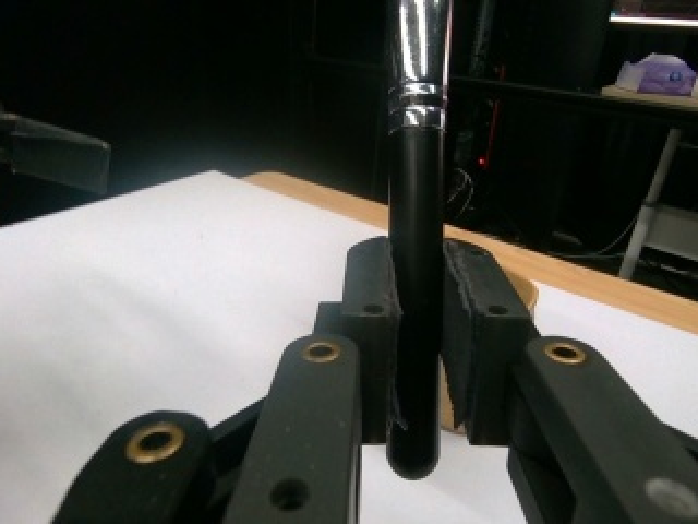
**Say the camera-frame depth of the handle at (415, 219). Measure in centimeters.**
~8.8 centimeters.

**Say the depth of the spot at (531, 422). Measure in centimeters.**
~6.8 centimeters.

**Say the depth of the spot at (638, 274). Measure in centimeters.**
~181.2 centimeters.

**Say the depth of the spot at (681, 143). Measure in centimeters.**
~135.3 centimeters.

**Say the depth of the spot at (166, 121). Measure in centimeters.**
~115.8 centimeters.

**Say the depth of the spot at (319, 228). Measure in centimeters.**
~50.1 centimeters.

